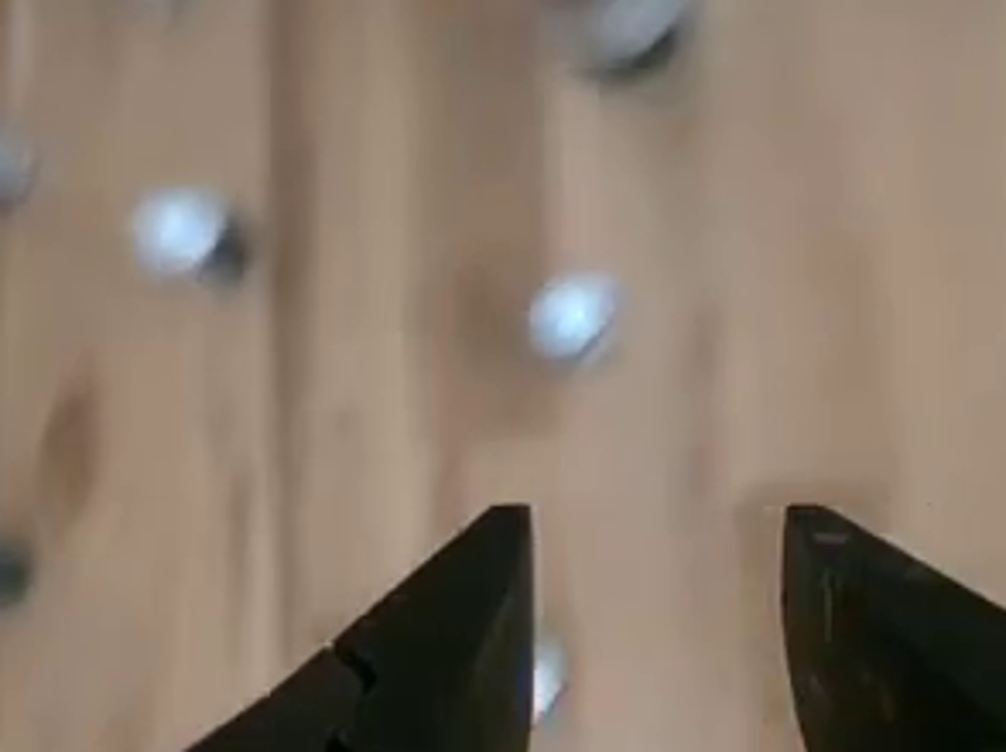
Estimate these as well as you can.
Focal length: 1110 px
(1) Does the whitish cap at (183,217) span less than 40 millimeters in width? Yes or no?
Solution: yes
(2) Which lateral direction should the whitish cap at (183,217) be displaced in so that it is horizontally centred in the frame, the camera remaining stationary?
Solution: right
